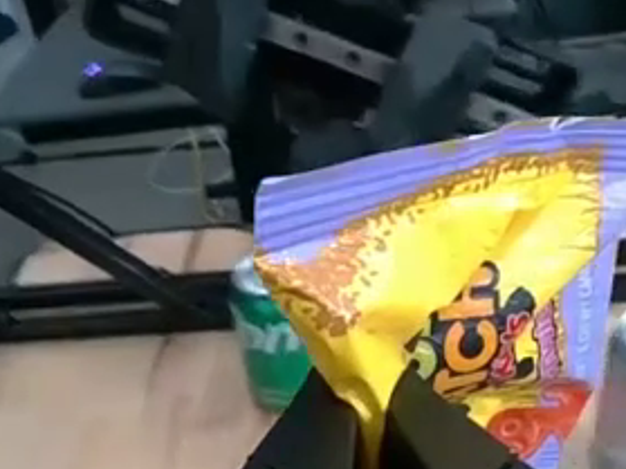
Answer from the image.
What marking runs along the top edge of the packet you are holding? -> Parallel ridged lines
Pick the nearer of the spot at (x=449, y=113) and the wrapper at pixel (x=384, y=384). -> the wrapper at pixel (x=384, y=384)
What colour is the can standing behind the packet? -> The can is green with a silvery top.
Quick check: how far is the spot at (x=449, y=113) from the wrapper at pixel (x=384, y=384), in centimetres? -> 17.8 centimetres
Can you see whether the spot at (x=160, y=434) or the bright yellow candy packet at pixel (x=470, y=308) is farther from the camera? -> the spot at (x=160, y=434)
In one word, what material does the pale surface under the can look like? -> Wood
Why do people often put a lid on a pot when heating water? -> A lid keeps the heat in, so the water boils faster.
